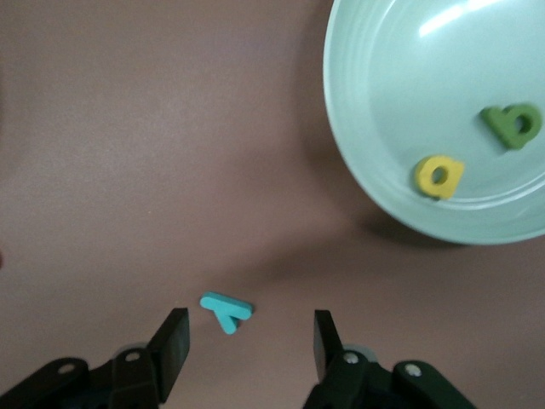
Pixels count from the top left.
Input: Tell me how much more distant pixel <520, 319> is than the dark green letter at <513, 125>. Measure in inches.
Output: 1.4 inches
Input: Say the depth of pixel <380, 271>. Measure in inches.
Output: 8.8 inches
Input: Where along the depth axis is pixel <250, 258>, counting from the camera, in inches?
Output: 8.7 inches
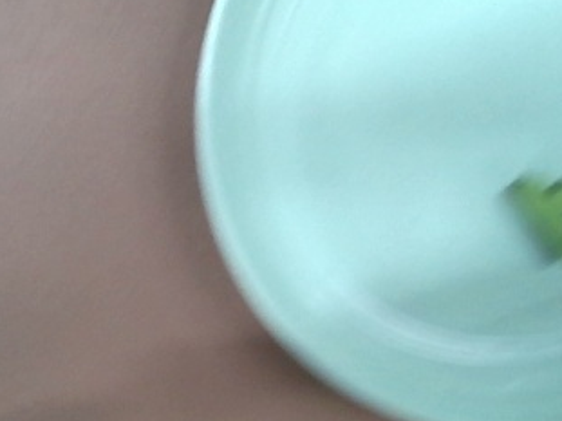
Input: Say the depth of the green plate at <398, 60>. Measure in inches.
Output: 8.6 inches
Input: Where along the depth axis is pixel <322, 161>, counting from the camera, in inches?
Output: 8.7 inches
